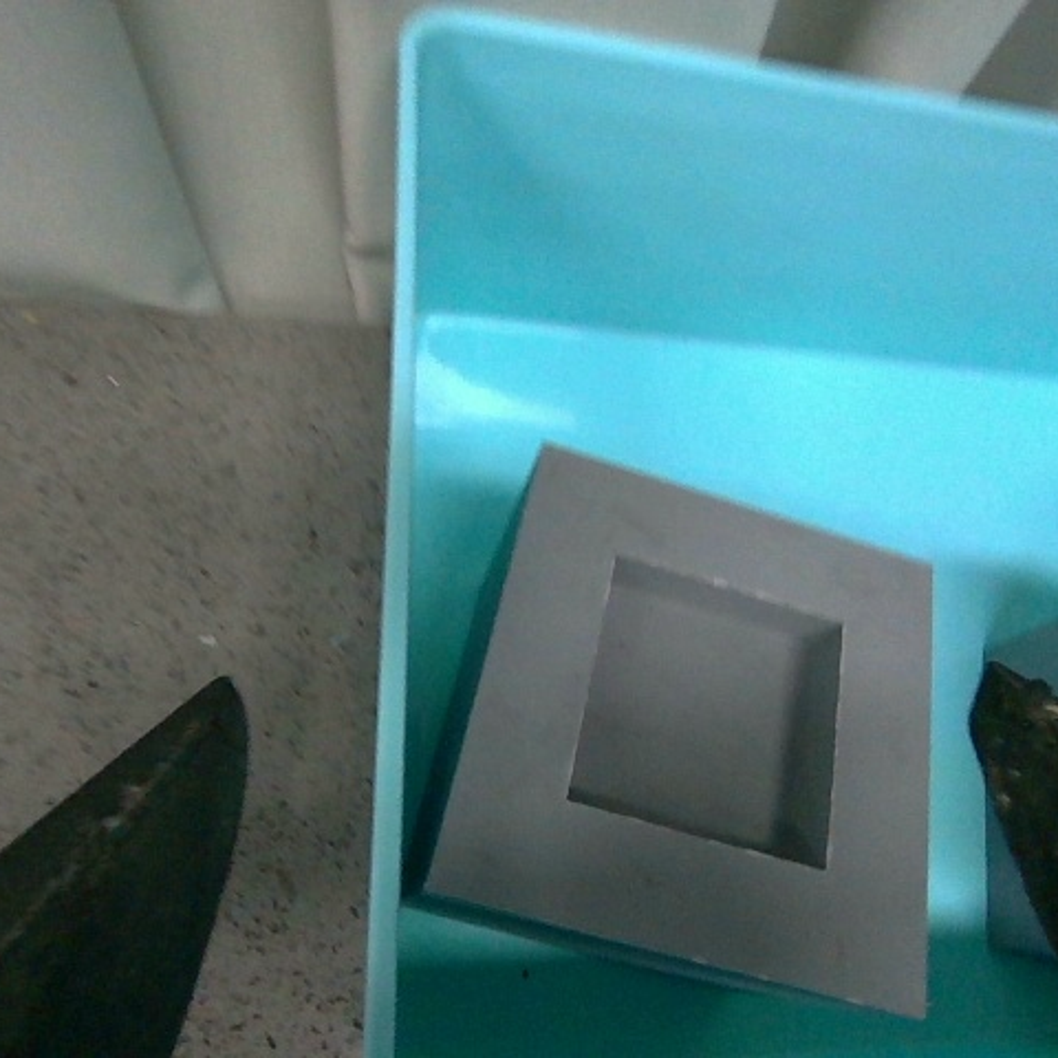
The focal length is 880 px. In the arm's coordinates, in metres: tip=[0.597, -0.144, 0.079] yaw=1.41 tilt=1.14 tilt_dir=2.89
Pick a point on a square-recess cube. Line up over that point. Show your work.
Square-recess cube: at (686, 781)
Where the gripper would land: (507, 843)
Offset right in the picture ≈ 0.035 m
Offset up in the picture ≈ 0.015 m
Picture right, in the arm's axes = (cos(yaw), sin(yaw)) = (cos(1.41), sin(1.41)) = (0.160, 0.987)
Picture up, in the arm's axes = (-sin(yaw), cos(yaw)) = (-0.987, 0.160)
Move = offset right × picture right + offset up × picture up = 0.035 × (0.160, 0.987) + 0.015 × (-0.987, 0.160) = (-0.009, 0.037) m
New position = tip + move = (0.597, -0.144) + (-0.009, 0.037) = (0.588, -0.107) m
Length of the move = √((-0.009)² + 0.037²) = 0.038 m
Lined up before the move (within 0.02 m)? 0.038 ≥ 0.02, so no
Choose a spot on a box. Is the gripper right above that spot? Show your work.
Box: at (1019, 254)
Where the gripper would land: (507, 843)
Offset right in the picture ≈ 0.162 m
Offset up in the picture ≈ 0.190 m
Picture right, in the arm's axes = (cos(yaw), sin(yaw)) = (cos(1.41), sin(1.41)) = (0.160, 0.987)
Picture up, in the arm's axes = (-sin(yaw), cos(yaw)) = (-0.987, 0.160)
Move = offset right × picture right + offset up × picture up = 0.162 × (0.160, 0.987) + 0.190 × (-0.987, 0.160) = (-0.162, 0.190) m
New position = tip + move = (0.597, -0.144) + (-0.162, 0.190) = (0.435, 0.046) m
Length of the move = √((-0.162)² + 0.190²) = 0.250 m
Lined up (within 0.02 m)? 0.250 ≥ 0.02, so no
